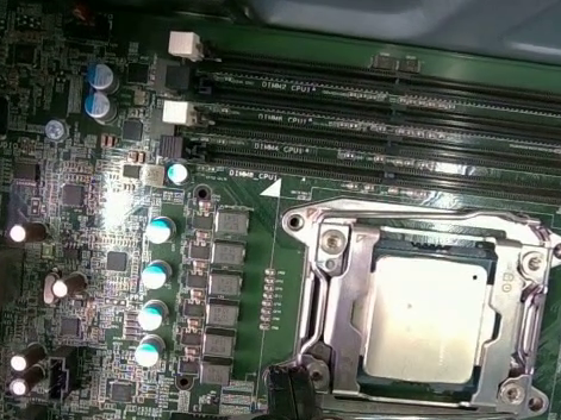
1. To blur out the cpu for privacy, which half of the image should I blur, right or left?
right
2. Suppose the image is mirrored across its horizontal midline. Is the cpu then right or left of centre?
right
